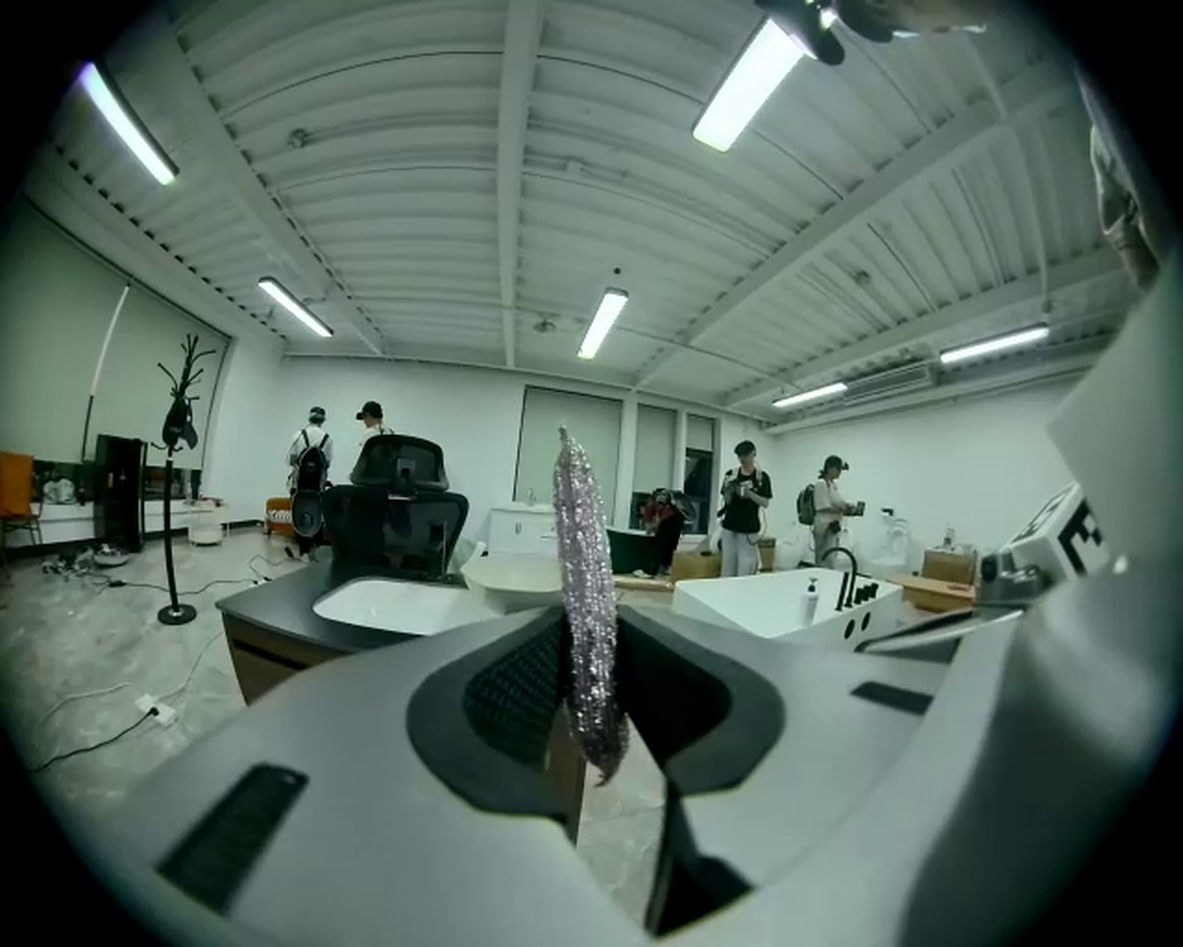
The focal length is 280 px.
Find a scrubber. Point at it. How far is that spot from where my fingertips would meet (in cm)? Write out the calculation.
Where the fingertips would meet: pixel (606, 599), depth ≈ 11.0 cm
Scrubber: pixel (583, 592), depth ≈ 9.5 cm
Ahead = object depth − fingertip depth = 9.5 − 11.0 = -1.5 cm
Right of the fingertips ≈ -1.0 cm
Down from the fingertips ≈ -1.0 cm
Straight-line distance = √(ahead² + right² + down²) = √((-1.5)² + (-1.0)² + (-1.0)²) = 2.1 cm
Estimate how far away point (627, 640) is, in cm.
9.0
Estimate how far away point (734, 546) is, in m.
2.528
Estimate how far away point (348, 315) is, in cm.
230.0
